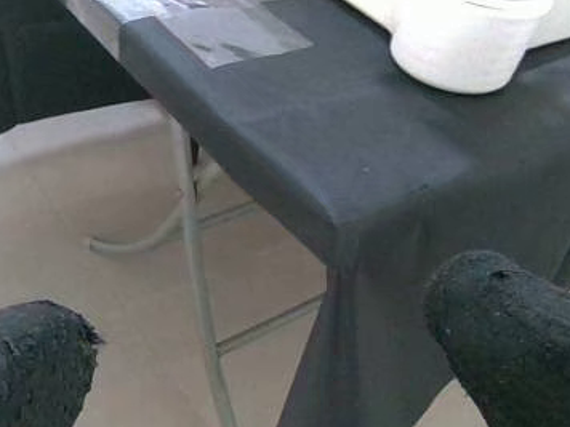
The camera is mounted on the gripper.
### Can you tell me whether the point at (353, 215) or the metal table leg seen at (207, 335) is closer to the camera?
point at (353, 215)

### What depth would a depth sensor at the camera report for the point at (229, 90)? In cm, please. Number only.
27.0

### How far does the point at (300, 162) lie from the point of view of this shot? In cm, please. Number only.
24.1

